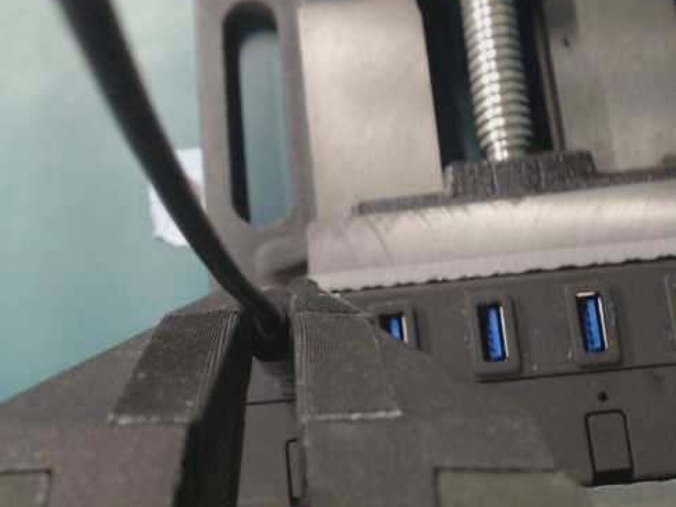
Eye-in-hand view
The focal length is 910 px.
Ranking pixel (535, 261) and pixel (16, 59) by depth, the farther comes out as pixel (16, 59).
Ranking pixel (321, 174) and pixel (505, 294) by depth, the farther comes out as pixel (321, 174).
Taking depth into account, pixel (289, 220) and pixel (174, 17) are 7.9 cm apart.
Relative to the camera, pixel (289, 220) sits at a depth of 25.4 cm.
